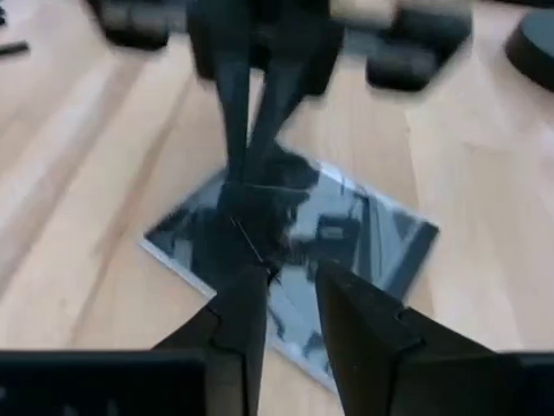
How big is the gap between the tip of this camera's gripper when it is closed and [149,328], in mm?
116

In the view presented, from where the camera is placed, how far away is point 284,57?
0.167 meters

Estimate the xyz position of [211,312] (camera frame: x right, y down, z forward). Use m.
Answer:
(-0.013, 0.020, 0.071)

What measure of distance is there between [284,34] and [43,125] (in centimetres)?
21.4

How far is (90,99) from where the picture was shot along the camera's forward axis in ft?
0.987

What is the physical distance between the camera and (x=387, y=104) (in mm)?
343

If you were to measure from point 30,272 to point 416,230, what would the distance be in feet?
0.780

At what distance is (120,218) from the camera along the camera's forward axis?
232 mm

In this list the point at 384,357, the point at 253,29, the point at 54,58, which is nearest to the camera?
the point at 384,357

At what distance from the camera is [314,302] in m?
0.212

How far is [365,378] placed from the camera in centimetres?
7.3

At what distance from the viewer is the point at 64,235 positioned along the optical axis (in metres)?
0.219

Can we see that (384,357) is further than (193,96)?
No

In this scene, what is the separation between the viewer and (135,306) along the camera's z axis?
0.646 feet

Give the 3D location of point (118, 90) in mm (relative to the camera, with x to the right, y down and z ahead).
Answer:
(-136, -100, 313)

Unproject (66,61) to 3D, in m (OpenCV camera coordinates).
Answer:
(-0.193, -0.133, 0.330)

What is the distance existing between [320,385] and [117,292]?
0.117 metres

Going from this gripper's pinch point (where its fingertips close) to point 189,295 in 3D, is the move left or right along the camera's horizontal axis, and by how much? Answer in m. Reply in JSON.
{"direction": "left", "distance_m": 0.052}

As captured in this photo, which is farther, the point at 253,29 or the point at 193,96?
the point at 193,96

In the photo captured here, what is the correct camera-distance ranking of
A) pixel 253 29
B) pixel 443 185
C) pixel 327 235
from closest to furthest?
pixel 253 29 → pixel 327 235 → pixel 443 185

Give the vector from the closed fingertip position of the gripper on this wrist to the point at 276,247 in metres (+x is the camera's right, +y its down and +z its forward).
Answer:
(-0.005, 0.005, 0.122)

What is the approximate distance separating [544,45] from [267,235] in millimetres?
357

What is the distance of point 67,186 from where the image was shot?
24.3cm

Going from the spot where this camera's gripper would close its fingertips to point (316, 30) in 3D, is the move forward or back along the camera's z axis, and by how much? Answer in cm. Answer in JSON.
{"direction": "forward", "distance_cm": 5.7}

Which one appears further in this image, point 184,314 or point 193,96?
point 193,96

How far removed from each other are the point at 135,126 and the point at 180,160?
0.052m
